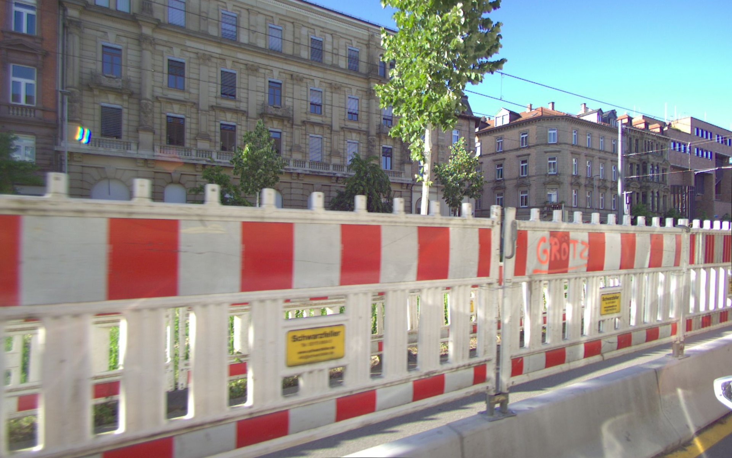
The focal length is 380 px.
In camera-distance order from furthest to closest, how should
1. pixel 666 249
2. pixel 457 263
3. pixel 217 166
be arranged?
pixel 217 166 → pixel 666 249 → pixel 457 263

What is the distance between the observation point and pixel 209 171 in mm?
22263

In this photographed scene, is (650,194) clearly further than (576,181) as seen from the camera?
Yes

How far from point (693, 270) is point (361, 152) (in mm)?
30098

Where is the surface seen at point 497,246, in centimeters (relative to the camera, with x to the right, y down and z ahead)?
(1655, 185, 4837)

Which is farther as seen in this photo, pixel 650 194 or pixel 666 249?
pixel 650 194

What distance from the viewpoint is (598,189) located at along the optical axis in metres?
50.6

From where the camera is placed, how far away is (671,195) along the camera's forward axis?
67.7m

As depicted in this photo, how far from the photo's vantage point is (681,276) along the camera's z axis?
3.19 metres

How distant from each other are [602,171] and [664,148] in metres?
18.5

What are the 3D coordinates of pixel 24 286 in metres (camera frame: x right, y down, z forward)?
(-2.39, 0.36, 2.61)

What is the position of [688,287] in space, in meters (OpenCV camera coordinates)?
(2.79, 0.47, 3.28)

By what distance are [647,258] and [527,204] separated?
48.4m

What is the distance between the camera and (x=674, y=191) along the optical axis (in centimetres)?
5960

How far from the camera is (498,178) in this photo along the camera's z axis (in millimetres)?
50878

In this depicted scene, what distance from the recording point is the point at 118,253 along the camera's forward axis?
65.0 feet

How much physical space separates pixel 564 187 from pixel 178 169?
42735 millimetres

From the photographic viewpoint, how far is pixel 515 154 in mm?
49026

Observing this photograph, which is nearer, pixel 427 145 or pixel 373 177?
pixel 427 145

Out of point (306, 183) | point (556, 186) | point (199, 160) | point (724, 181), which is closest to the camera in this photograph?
point (199, 160)

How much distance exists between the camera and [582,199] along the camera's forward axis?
48382 mm

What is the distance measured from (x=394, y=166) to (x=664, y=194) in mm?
51637

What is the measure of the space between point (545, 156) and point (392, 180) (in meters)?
24.2
